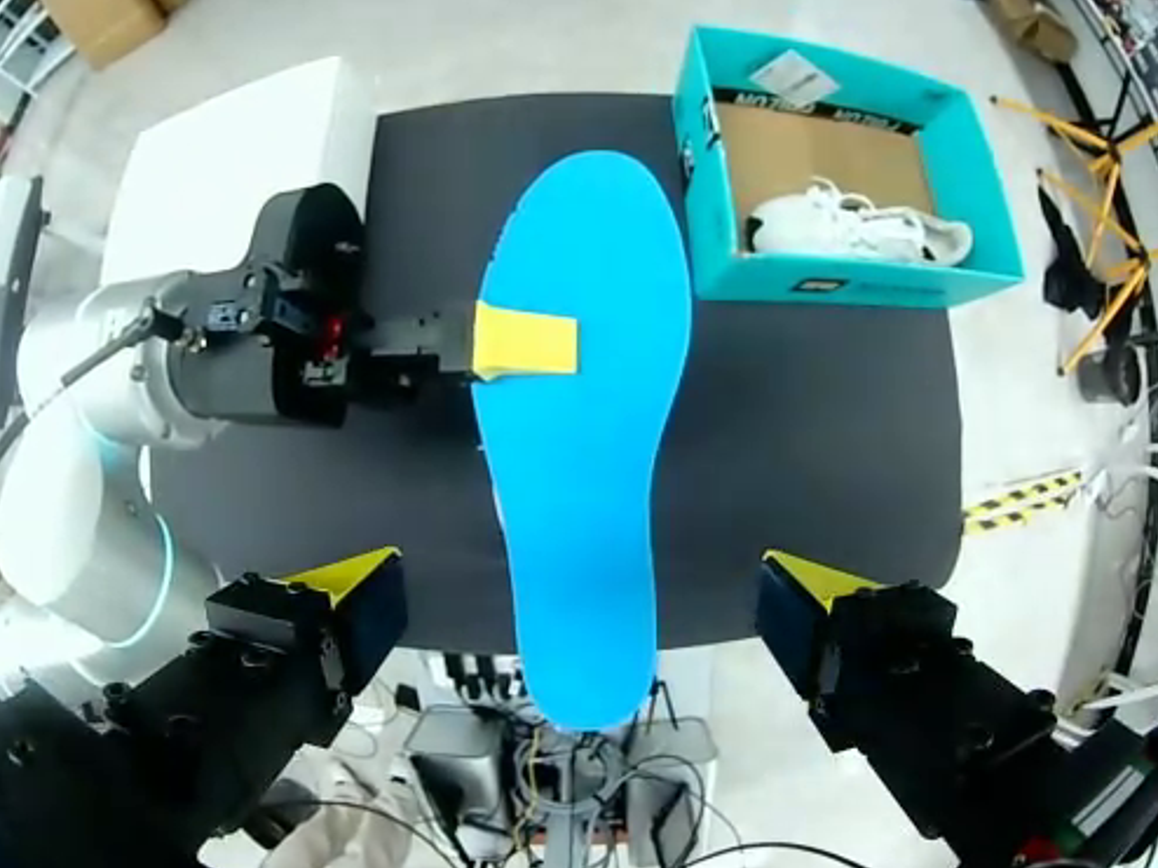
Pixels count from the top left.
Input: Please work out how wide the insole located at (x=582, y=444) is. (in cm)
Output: approximately 7.1 cm
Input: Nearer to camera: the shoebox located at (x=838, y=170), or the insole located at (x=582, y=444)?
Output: the insole
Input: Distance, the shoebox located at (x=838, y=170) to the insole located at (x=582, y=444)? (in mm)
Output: approximately 605 mm
